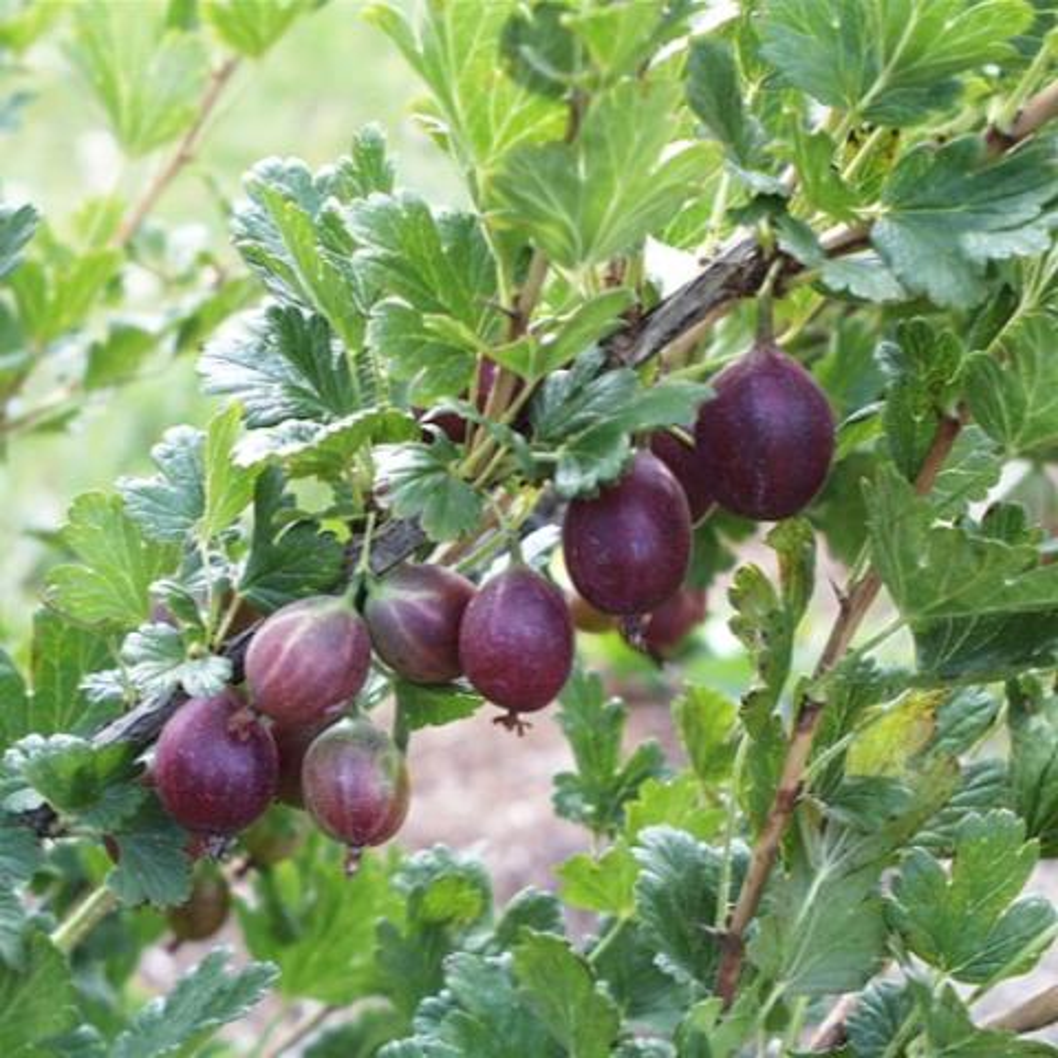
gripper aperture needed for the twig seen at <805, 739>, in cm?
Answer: 0.3 cm
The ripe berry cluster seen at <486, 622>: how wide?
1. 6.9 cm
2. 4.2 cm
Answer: 2. 4.2 cm
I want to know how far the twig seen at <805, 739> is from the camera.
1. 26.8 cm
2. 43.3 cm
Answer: 2. 43.3 cm
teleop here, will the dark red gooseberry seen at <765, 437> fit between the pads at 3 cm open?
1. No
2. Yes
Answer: 2. Yes
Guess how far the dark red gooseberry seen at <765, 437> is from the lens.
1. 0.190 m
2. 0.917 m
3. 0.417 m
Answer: 3. 0.417 m
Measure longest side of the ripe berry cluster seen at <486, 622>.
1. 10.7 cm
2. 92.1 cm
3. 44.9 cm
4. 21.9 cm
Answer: 1. 10.7 cm
